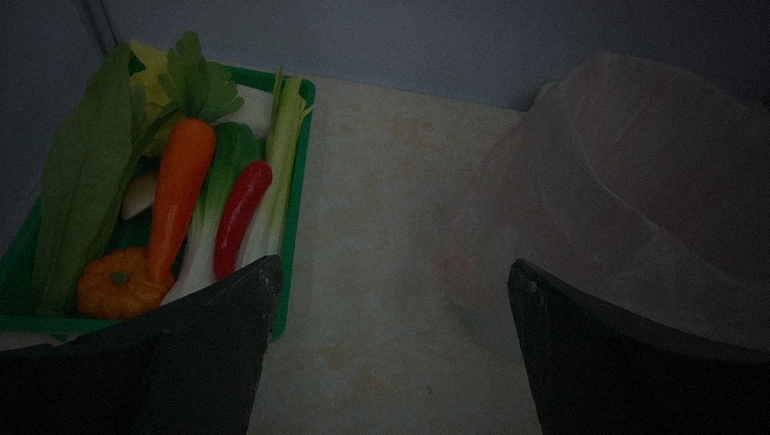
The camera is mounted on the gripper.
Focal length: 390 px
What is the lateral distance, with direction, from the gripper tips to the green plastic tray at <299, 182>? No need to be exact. 11 centimetres left.
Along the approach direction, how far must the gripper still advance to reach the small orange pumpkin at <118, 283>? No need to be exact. About 10 centimetres.
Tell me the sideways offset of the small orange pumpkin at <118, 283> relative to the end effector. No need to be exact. 25 centimetres left.
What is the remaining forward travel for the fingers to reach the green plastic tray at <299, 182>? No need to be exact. About 25 centimetres.
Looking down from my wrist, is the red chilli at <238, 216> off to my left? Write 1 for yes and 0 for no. 1
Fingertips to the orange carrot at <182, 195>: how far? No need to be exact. About 31 centimetres.
